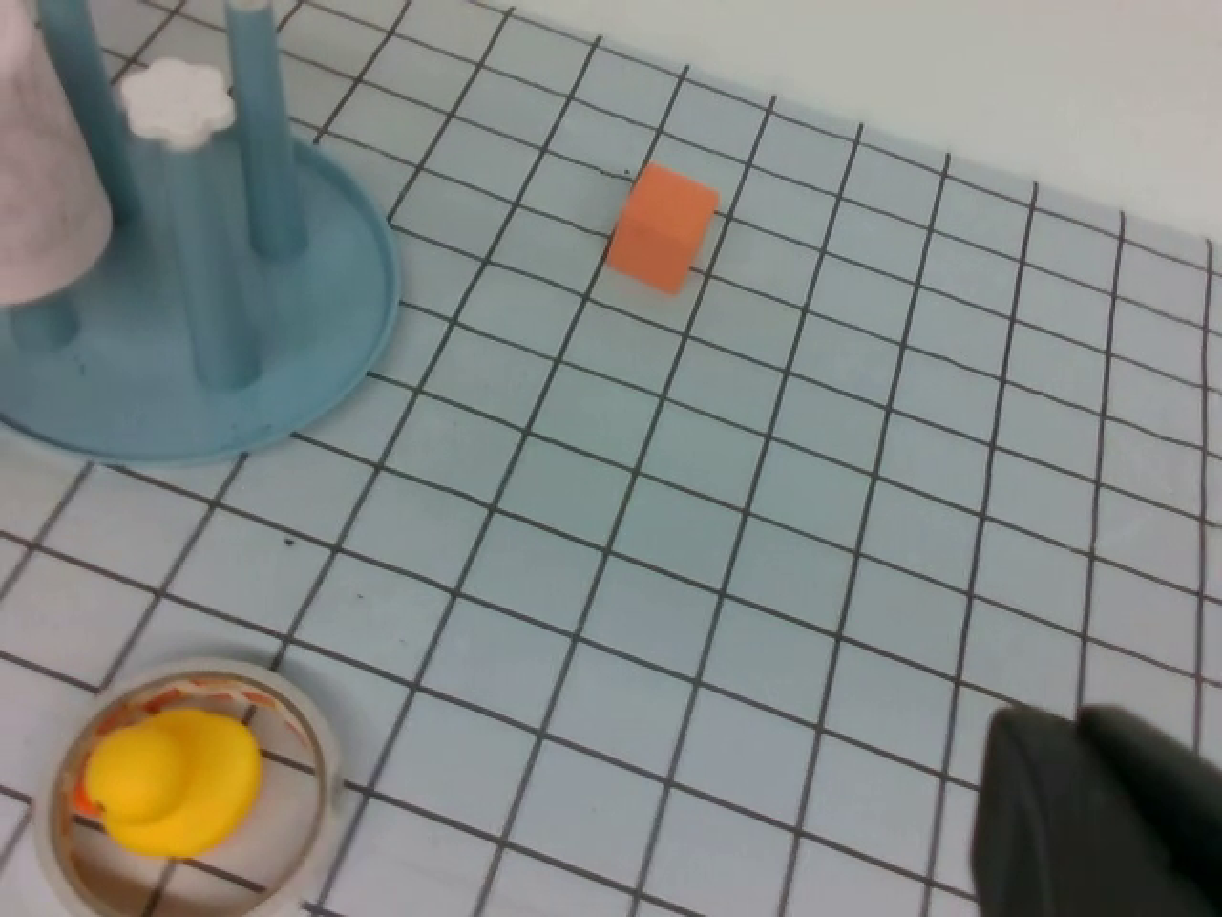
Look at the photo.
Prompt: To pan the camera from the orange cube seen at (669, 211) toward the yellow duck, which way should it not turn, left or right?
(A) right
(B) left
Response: A

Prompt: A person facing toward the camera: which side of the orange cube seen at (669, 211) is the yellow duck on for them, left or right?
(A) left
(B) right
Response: B

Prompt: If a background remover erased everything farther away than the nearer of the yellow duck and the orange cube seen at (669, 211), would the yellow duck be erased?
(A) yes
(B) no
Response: B

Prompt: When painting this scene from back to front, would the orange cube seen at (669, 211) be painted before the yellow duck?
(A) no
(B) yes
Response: B

